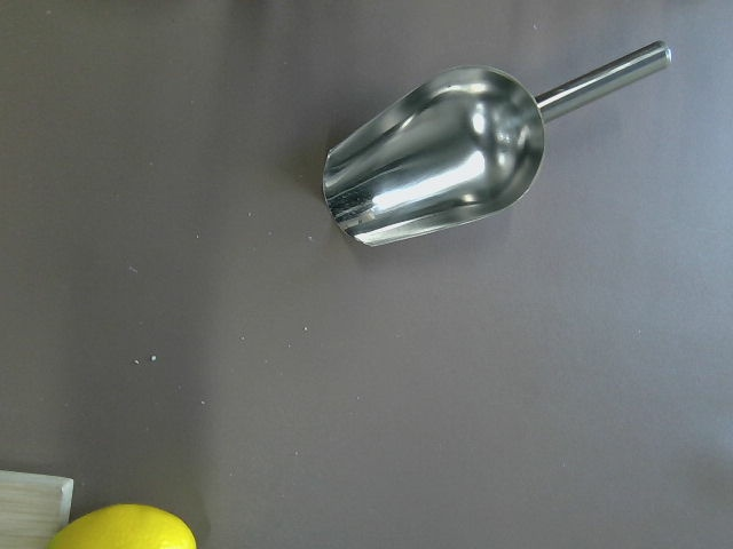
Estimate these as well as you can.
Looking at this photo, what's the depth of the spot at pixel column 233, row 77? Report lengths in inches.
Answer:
14.1 in
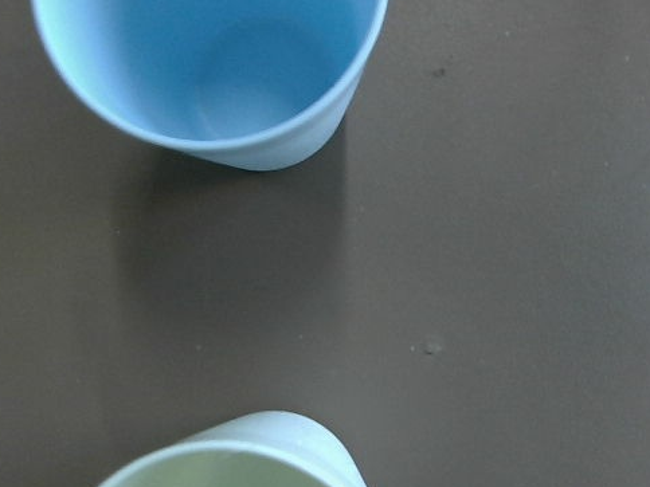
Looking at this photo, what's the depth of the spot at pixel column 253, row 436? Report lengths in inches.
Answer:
7.8 in
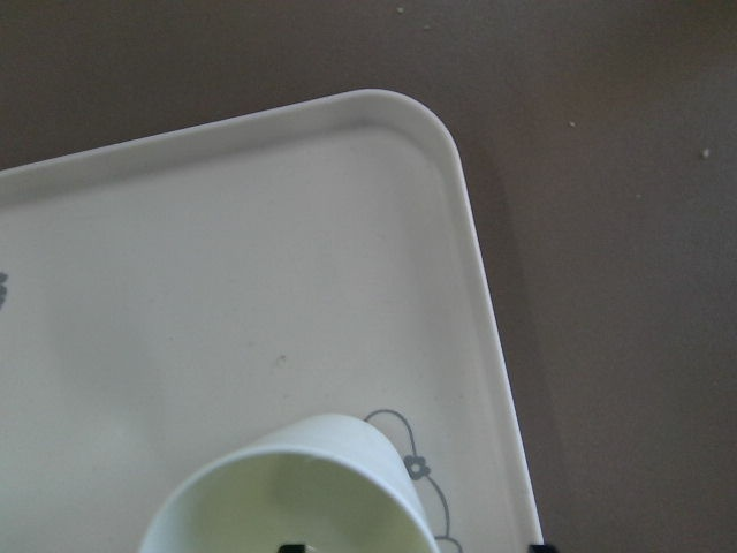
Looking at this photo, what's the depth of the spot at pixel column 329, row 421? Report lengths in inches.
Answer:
8.1 in
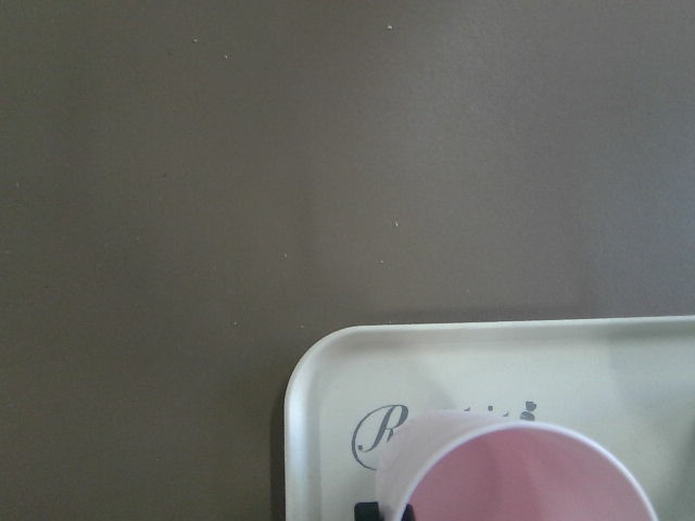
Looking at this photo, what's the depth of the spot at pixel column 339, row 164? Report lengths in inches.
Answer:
9.9 in
